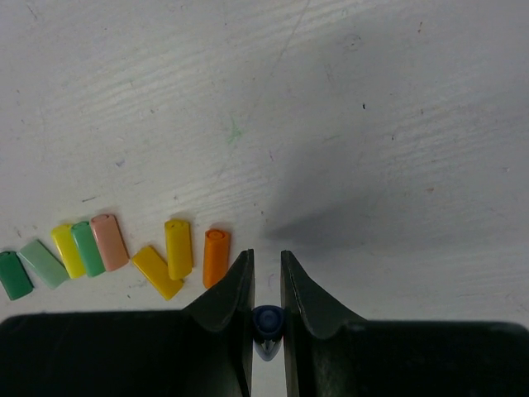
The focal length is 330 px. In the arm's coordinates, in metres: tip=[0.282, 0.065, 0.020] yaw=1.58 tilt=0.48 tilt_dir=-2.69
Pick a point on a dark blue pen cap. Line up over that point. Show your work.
Dark blue pen cap: pixel (267, 320)
Going straight down, the gripper lands at: (273, 230)
Offset right in the image ≈ 0.010 m
Offset up in the image ≈ 0.001 m
Image right, in the arm's axes = (cos(yaw), sin(yaw)) = (cos(1.58), sin(1.58)) = (-0.009, 1.000)
Image up, in the arm's axes = (-sin(yaw), cos(yaw)) = (-1.000, -0.009)
Move = offset right × image right + offset up × image up = 0.010 × (-0.009, 1.000) + 0.001 × (-1.000, -0.009) = (-0.001, 0.010) m
Goal = tip + move = (0.282, 0.065) + (-0.001, 0.010) = (0.281, 0.075) m
Distance to move = √((-0.001)² + 0.010²) = 0.010 m
Already lined up (within 0.02 m)? 0.010 < 0.02, so yes
